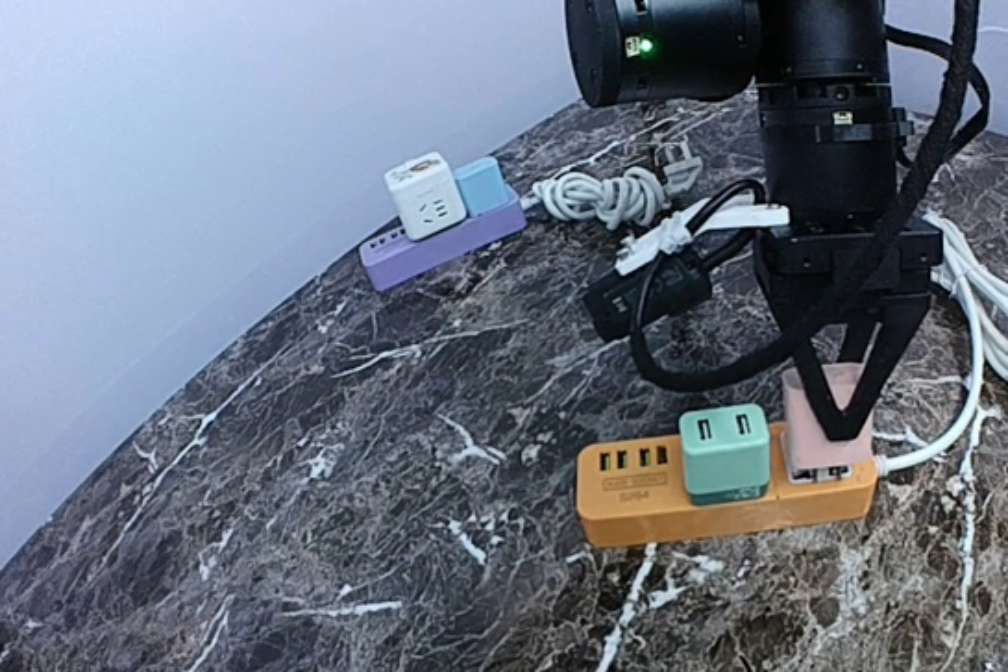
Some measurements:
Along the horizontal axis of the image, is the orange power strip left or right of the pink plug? left
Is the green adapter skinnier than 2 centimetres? no
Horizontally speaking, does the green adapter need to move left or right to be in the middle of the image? left
